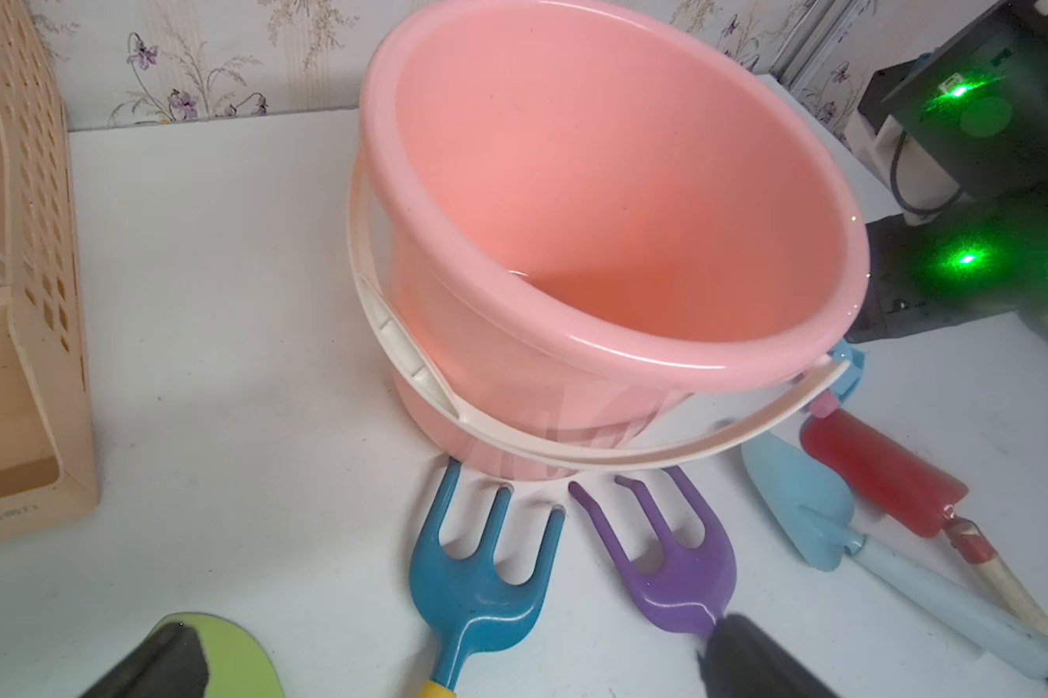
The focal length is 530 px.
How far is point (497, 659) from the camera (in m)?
0.275
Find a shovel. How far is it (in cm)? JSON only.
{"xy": [808, 498], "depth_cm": 35.6}
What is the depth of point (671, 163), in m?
0.299
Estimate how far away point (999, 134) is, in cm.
21.3
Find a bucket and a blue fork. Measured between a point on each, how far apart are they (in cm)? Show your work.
Bucket: at (632, 257), depth ≈ 34.5 cm
Blue fork: at (480, 613), depth ≈ 26.3 cm
Offset across the image ≈ 20.6 cm
Depth offset = 34.5 − 26.3 = 8.2 cm
Distance = √(offset across the image² + depth offset²) = √(20.6² + 8.2²) = 22.2 cm
